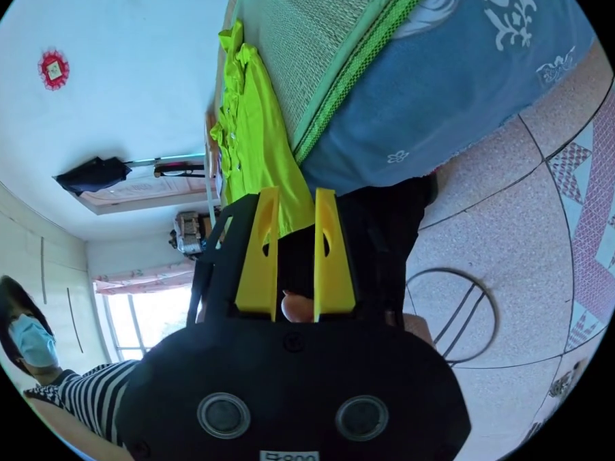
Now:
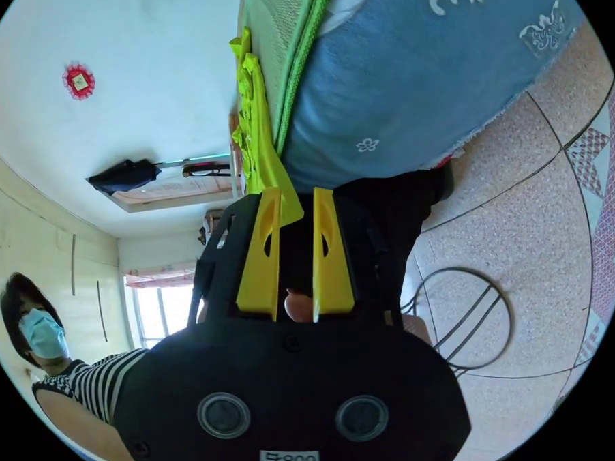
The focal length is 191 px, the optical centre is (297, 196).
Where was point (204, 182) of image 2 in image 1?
[175, 183]
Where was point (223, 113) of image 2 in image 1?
[201, 111]
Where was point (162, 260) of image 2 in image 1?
[132, 265]
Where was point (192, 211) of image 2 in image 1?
[162, 213]
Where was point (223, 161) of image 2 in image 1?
[197, 162]
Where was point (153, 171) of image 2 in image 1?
[123, 170]
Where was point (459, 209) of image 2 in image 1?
[442, 214]
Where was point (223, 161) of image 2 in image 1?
[196, 162]
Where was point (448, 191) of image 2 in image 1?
[433, 197]
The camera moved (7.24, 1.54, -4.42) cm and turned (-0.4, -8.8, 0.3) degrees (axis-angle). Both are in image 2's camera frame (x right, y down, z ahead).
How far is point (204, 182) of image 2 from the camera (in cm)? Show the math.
Match in image 1: (175, 183)
Lens distortion: too large to triangulate
Estimated depth ≈ 310.9 cm
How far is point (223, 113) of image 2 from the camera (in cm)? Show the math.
Match in image 1: (201, 111)
Lens distortion: too large to triangulate
Estimated depth ≈ 189.6 cm
